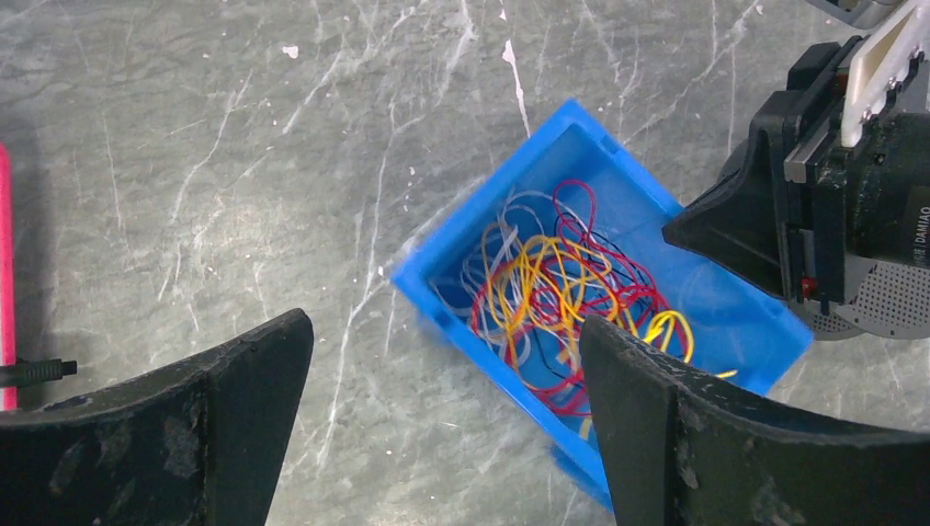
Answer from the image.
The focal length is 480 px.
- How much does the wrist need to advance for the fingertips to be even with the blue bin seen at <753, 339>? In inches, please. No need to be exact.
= 3
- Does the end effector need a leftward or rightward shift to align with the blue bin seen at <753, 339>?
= right
